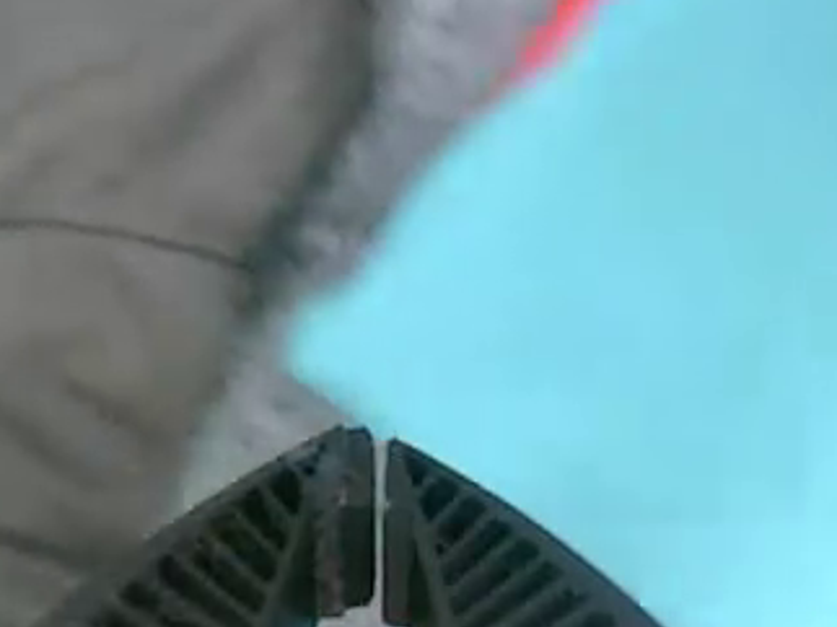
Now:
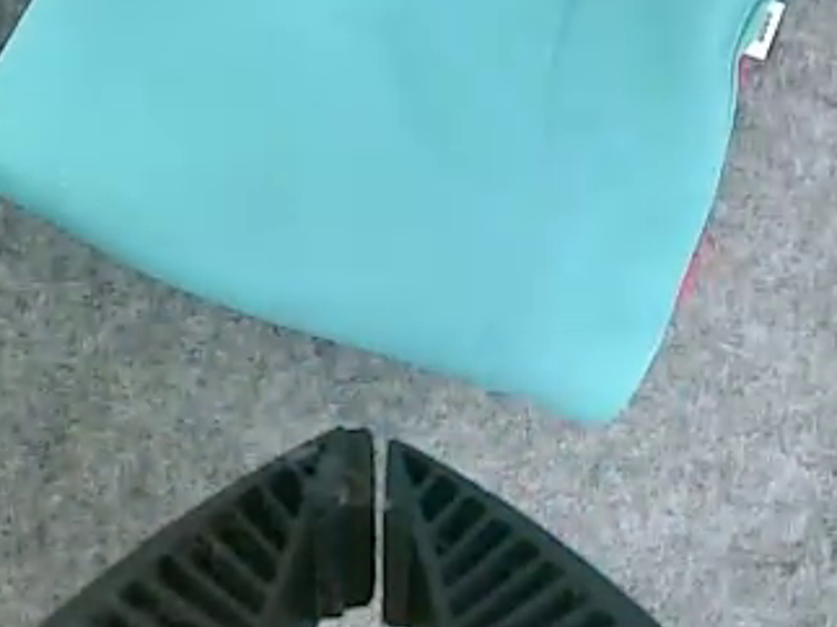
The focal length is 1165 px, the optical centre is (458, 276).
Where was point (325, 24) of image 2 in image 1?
[679, 302]
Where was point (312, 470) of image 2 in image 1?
on the gripper
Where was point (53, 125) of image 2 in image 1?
[398, 345]
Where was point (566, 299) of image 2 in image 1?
[830, 619]
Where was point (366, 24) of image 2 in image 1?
[718, 311]
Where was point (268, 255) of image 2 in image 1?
[558, 510]
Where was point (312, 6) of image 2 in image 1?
[672, 282]
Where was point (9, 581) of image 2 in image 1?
out of view
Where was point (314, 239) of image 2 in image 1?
[607, 506]
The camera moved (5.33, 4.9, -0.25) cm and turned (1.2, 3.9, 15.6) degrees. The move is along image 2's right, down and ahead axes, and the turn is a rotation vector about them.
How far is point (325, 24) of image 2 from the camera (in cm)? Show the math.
Same point in image 1: (679, 302)
Lens distortion: small
With the camera's turn undone = (679, 302) rotated by (-1.2, -3.9, -15.6) degrees = (601, 277)
Shift in x = 601 − 325 = 276 px
Pixels from centre = 601 − 458 = 143 px
Depth = (focal length × move right − pixels from centre × move ahead) / shift = (1165 × 5.33 − 143 × (-0.25)) / 276 = (6209.45 − (-35.75)) / 276 = 6245.2 / 276 = 22.6 cm
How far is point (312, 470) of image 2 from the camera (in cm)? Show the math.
Same point in image 1: it moves with the camera, so can't triangulate
Depth by eye ≈ 13.0 cm
